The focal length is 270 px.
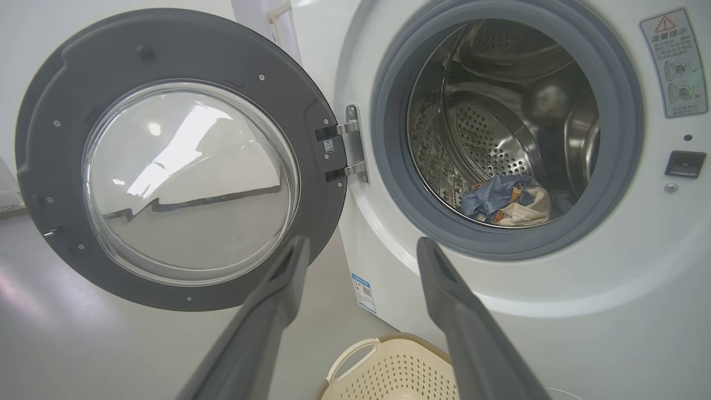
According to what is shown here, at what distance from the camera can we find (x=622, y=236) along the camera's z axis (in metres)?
0.27

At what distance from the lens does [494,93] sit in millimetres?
619

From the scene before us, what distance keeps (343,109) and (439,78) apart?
11.42 inches

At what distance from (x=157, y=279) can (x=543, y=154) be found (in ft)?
2.58

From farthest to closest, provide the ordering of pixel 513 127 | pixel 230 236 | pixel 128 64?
1. pixel 513 127
2. pixel 230 236
3. pixel 128 64

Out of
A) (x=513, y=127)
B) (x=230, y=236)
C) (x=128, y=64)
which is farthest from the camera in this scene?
(x=513, y=127)

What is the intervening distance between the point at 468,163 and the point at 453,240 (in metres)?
0.34

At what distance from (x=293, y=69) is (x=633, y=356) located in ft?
1.82

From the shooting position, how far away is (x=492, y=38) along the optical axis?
0.57 meters

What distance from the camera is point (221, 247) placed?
0.44m

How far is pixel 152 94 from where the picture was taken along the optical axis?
0.34 m

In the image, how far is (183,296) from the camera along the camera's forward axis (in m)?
0.45

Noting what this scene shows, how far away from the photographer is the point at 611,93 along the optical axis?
230mm

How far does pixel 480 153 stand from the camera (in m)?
0.69

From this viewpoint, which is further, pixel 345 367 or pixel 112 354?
pixel 112 354

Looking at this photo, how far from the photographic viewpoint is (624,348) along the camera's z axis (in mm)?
291

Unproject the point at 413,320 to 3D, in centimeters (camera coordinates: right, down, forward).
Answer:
(12.2, 25.6, 57.8)

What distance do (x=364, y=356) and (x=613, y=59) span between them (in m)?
0.51

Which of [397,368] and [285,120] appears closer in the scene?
[285,120]

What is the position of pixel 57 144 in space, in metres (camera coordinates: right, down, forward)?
(-0.377, -0.070, 0.325)

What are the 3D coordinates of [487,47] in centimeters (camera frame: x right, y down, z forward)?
(28.5, -33.1, 58.1)

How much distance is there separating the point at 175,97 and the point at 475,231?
472mm

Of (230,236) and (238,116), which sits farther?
(230,236)
